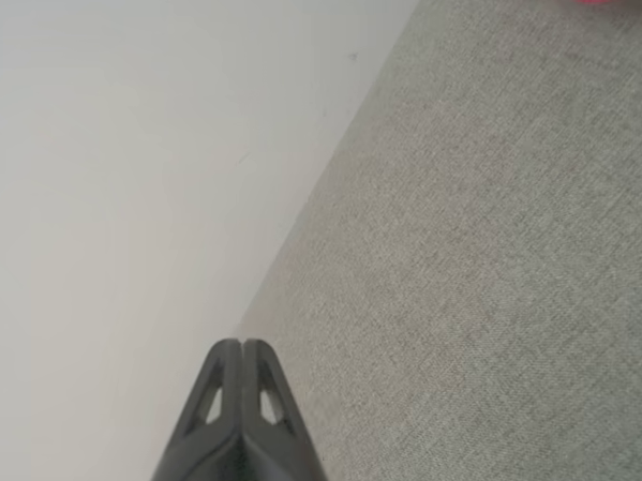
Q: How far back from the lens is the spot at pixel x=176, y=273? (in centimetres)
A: 64.4 cm
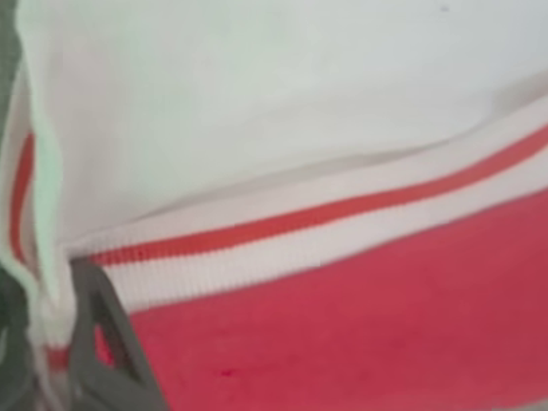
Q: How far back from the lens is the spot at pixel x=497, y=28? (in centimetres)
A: 12.6 cm
